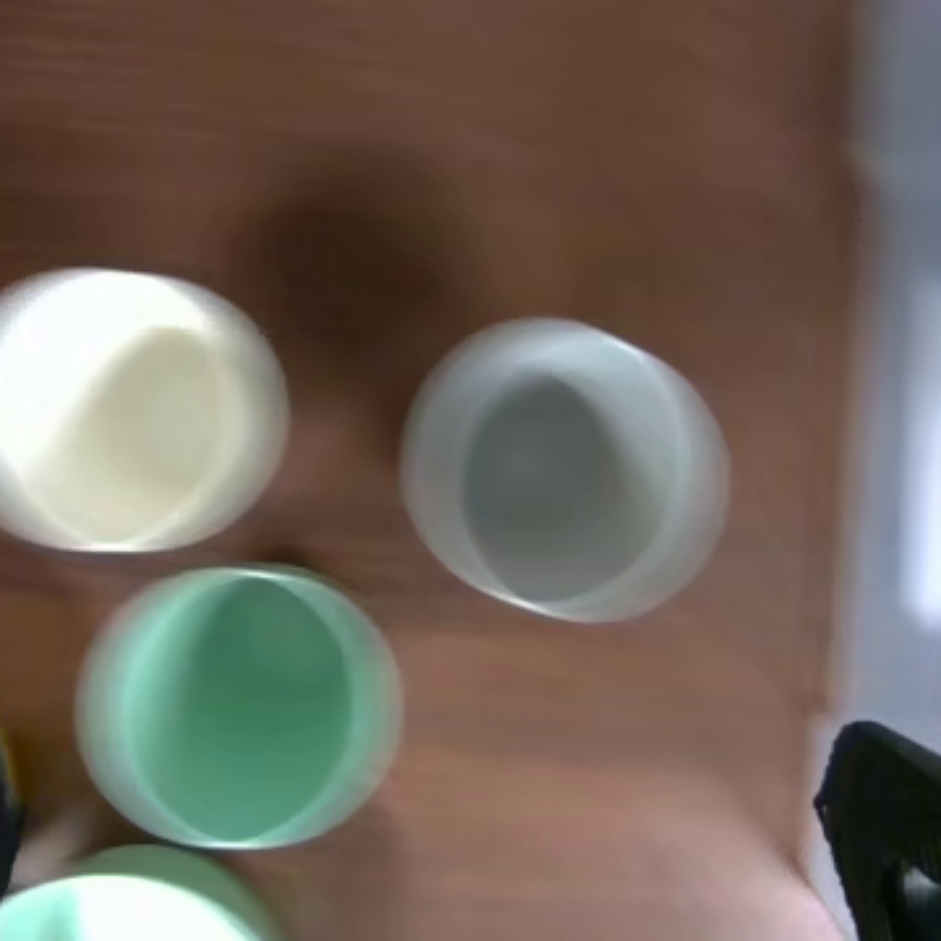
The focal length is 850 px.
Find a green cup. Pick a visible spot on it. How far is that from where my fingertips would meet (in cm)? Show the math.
Where the fingertips would meet: at (419, 773), depth ~ 9.5 cm
Green cup: at (236, 691), depth ~ 31.1 cm
Ahead = object depth - fingertip depth = 31.1 - 9.5 = 21.6 cm
Right of the fingertips ~ -6.9 cm
Down from the fingertips ~ 4.6 cm
Total distance = sqrt(ahead**2 + right**2 + down**2) = sqrt(21.6**2 + (-6.9)**2 + 4.6**2) = 23.1 cm
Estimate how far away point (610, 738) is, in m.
0.319
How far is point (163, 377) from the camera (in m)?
0.309
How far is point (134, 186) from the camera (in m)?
0.310
